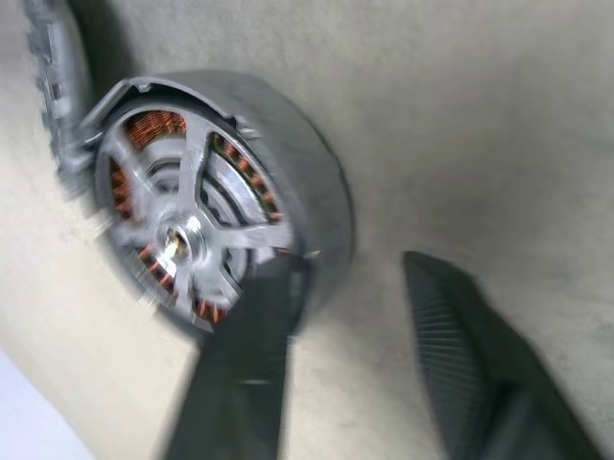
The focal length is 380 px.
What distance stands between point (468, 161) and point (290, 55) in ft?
0.194

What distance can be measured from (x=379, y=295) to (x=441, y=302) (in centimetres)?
4.7

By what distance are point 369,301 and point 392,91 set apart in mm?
68

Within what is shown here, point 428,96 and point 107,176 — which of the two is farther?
point 107,176

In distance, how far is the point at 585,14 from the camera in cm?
7.3

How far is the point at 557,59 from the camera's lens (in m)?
0.078

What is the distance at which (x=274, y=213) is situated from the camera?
106mm

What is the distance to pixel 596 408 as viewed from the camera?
0.104 metres

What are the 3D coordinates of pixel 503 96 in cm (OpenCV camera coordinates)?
(4.5, -3.1, 8.6)

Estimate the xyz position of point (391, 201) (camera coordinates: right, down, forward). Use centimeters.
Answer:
(2.4, -0.9, 11.0)

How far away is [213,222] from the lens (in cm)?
11.8

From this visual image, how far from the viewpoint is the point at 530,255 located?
3.79 inches

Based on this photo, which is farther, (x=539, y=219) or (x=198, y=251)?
(x=198, y=251)

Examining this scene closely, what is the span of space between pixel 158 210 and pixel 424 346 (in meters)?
0.093

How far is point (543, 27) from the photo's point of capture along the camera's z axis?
0.078 meters

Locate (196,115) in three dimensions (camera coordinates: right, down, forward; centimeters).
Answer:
(-3.0, -3.2, 10.3)

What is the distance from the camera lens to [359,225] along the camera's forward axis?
120mm

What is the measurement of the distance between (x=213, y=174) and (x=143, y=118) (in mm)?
31

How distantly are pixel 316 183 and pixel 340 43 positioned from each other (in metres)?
0.038

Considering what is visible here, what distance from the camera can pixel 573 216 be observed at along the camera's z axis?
0.088 m

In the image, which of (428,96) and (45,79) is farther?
(45,79)
